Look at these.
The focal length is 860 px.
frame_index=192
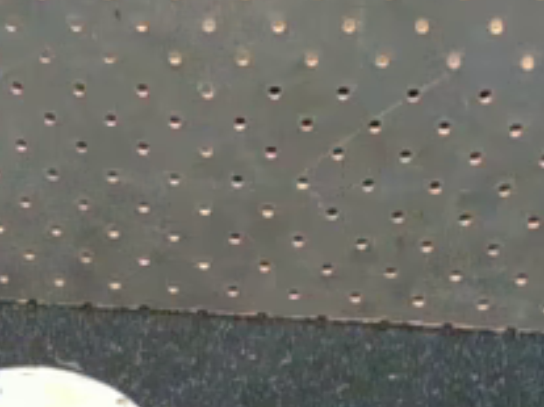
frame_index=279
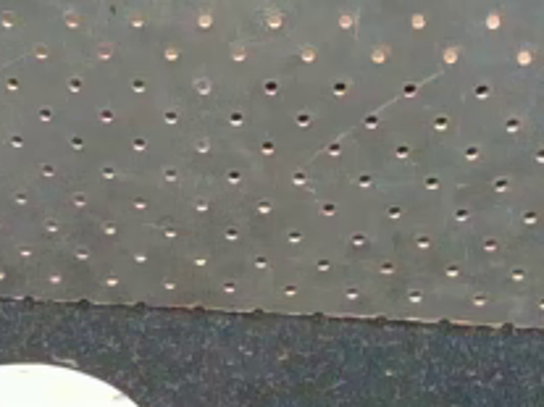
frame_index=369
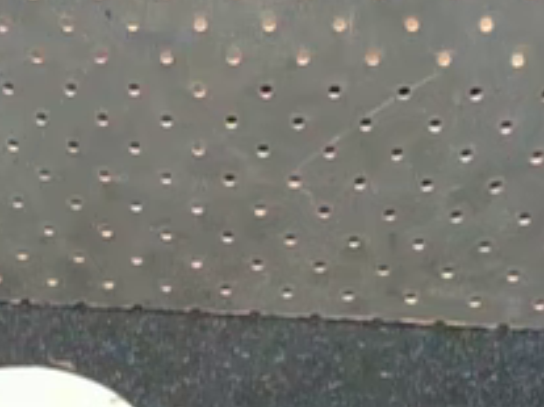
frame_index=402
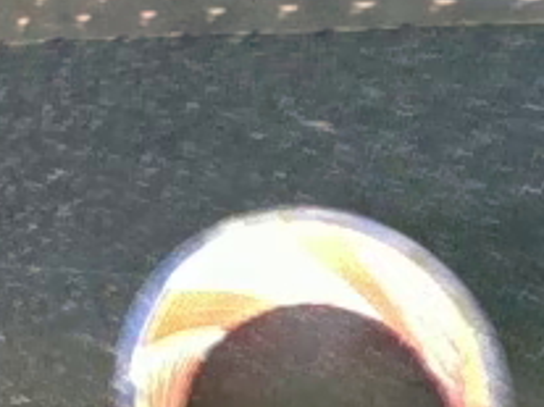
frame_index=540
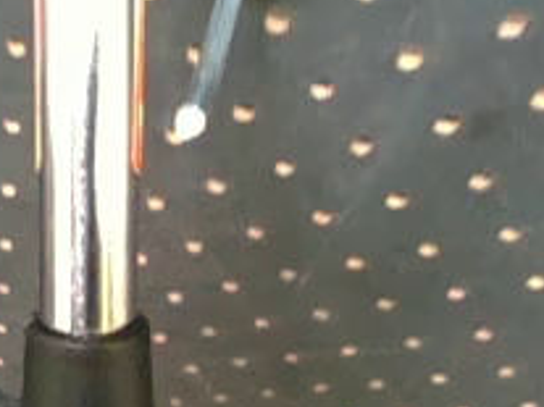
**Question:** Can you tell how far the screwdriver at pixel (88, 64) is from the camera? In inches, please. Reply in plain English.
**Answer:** The screwdriver at pixel (88, 64) has a depth from the camera of 3.0 inches.

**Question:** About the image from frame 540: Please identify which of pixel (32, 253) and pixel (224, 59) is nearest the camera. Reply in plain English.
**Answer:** Comparing pixel (32, 253) and pixel (224, 59), the smaller distance from the camera belongs to pixel (224, 59).

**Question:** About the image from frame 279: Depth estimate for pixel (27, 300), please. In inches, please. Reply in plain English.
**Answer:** Pixel (27, 300) is at a depth of 15.1 inches.

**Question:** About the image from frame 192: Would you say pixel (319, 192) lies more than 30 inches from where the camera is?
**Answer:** No.

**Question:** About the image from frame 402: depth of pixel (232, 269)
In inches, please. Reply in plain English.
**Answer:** The distance from the camera to pixel (232, 269) is 9.6 inches.

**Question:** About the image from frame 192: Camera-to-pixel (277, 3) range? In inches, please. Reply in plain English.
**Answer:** Pixel (277, 3) has a depth from the camera of 12.9 inches.

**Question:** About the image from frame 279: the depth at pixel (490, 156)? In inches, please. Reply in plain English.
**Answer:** From the look of it, pixel (490, 156) is 13.9 inches from the camera.

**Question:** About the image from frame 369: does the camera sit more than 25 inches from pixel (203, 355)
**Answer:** No.

